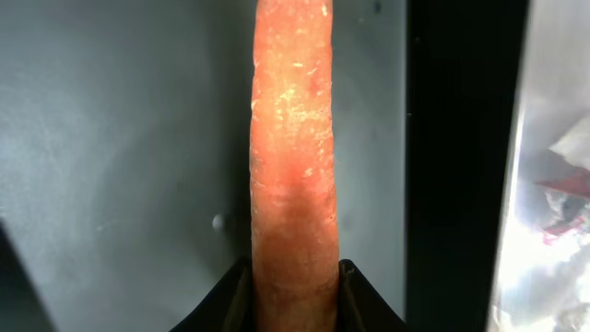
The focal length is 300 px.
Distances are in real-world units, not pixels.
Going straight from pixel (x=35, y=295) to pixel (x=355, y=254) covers 12.3 centimeters.
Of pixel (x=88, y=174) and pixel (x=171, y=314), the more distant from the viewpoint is pixel (x=171, y=314).
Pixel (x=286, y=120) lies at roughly 7.6 centimeters from the camera.
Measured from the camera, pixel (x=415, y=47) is 12.1 centimeters away.
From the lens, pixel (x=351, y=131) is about 12.3 centimeters away.
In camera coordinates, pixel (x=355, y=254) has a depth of 14.0 centimeters.
